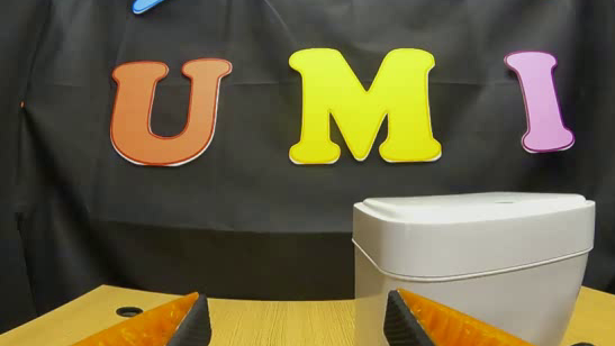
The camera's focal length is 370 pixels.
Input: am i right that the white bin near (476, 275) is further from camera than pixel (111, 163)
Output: no
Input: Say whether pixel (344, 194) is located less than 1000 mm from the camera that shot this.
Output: yes
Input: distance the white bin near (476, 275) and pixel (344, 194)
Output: 541 mm
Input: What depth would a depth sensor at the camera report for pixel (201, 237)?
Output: 717 mm
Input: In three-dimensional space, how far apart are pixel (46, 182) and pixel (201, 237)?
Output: 415 mm
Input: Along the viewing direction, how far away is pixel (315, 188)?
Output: 744 mm
